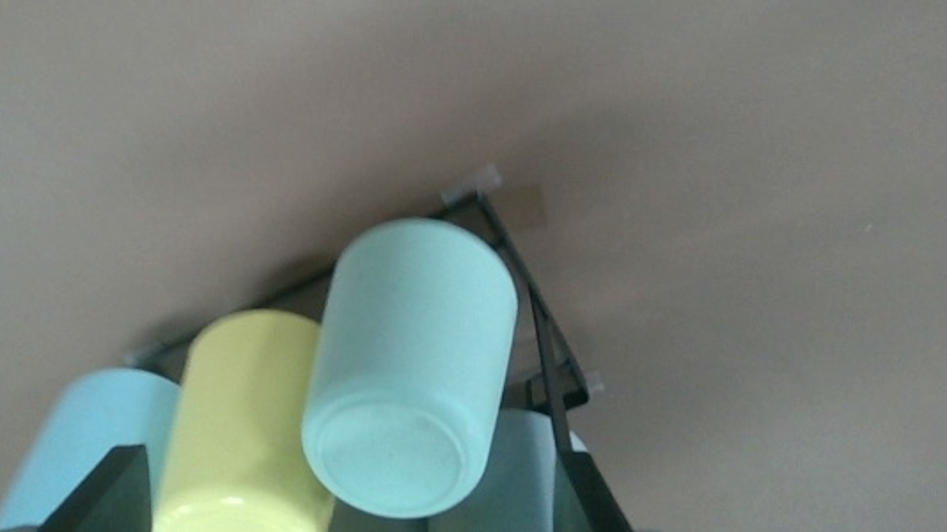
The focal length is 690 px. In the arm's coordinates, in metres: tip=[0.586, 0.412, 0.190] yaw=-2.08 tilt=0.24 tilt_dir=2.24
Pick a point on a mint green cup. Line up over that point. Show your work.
Mint green cup: at (412, 371)
Spot straight below the gripper: (379, 368)
Gap right in the image ~ 0.010 m
Gap up in the image ~ -0.001 m
Image right, in the arm's axes = (cos(yaw), sin(yaw)) = (cos(-2.08), sin(-2.08)) = (-0.487, -0.873)
Image up, in the arm's axes = (-sin(yaw), cos(yaw)) = (0.873, -0.487)
Move = gap right * image right + gap up * image up = 0.010 * (-0.487, -0.873) + (-0.001) * (0.873, -0.487) = (-0.006, -0.008) m
New position = tip + move = (0.586, 0.412) + (-0.006, -0.008) = (0.580, 0.404) m
Length of the move = sqrt((-0.006)**2 + (-0.008)**2) = 0.010 m
Lined up to begin with (within 0.02 m)? 0.010 < 0.02, so yes
